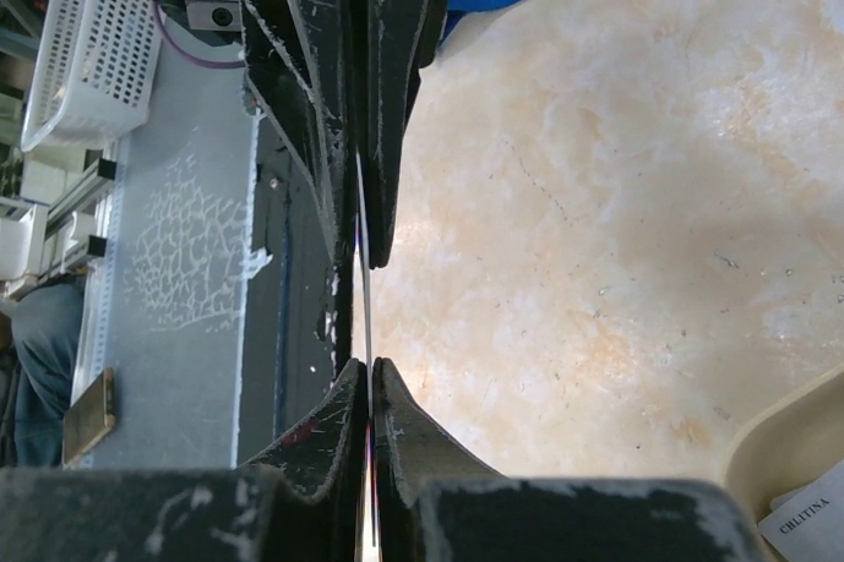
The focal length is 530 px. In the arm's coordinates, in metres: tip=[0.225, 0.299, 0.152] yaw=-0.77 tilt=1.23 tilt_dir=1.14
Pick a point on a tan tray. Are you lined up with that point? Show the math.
Tan tray: pixel (802, 435)
Where the gripper would land, going straight down: (579, 392)
Gap right in the image ~ 0.085 m
Gap up in the image ~ -0.018 m
Image right, in the arm's axes = (cos(yaw), sin(yaw)) = (cos(-0.77), sin(-0.77)) = (0.718, -0.696)
Image up, in the arm's axes = (-sin(yaw), cos(yaw)) = (0.696, 0.718)
Move = gap right * image right + gap up * image up = 0.085 * (0.718, -0.696) + (-0.018) * (0.696, 0.718) = (0.049, -0.072) m
New position = tip + move = (0.225, 0.299) + (0.049, -0.072) = (0.274, 0.227) m
Distance to move = sqrt(0.049**2 + (-0.072)**2) = 0.087 m
Lined up (within 0.02 m)? 0.087 >= 0.02, so no
